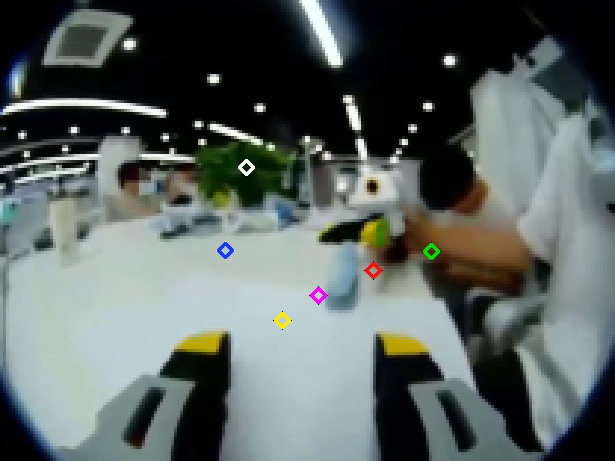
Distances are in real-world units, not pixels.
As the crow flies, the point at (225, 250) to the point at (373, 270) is 10.5 inches.
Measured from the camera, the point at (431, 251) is 11.9 inches away.
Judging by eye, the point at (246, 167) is 20.9 inches from the camera.
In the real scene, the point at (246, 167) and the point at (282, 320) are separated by 18.0 inches, point to point.
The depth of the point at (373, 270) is 11.8 inches.
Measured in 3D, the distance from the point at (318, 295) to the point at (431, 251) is 8.4 inches.
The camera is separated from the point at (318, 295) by 8.8 inches.
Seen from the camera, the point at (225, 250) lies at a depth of 14.8 inches.
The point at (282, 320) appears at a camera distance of 6.8 inches.
